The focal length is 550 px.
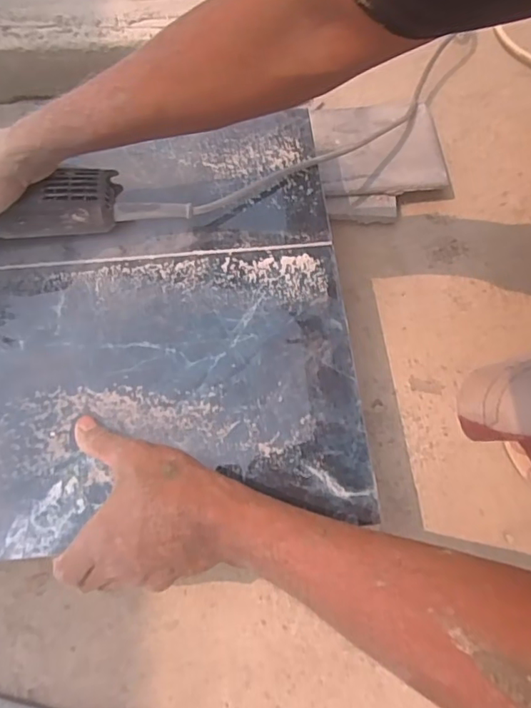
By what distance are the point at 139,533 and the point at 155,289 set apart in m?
0.20

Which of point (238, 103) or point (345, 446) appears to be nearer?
point (238, 103)

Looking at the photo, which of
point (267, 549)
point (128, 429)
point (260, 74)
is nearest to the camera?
point (260, 74)

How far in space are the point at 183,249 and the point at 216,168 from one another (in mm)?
95

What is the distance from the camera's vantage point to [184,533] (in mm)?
399

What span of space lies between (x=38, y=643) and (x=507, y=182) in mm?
673

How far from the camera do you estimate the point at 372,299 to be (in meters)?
0.60

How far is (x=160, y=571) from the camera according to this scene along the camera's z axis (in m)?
0.41

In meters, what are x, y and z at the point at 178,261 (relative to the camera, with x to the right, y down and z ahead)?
(-0.081, -0.090, 0.495)

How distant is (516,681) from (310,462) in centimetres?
19.8

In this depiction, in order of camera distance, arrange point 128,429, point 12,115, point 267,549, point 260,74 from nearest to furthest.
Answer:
point 260,74, point 267,549, point 128,429, point 12,115

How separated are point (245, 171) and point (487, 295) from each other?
30.0 centimetres

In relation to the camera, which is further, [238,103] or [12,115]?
[12,115]

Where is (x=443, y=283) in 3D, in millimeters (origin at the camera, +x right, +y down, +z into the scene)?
(195, -85, 614)

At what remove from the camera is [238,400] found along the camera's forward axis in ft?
1.53

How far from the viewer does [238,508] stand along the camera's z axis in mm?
383

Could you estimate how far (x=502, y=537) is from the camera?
0.56 m

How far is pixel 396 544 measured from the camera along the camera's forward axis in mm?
352

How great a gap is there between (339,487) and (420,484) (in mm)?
147

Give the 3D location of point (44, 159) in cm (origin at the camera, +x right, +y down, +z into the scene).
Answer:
(-16.8, -14.9, 38.7)

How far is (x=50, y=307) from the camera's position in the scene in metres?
0.48

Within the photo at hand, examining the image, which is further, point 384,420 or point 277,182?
point 384,420

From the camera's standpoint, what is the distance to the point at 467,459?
1.902ft
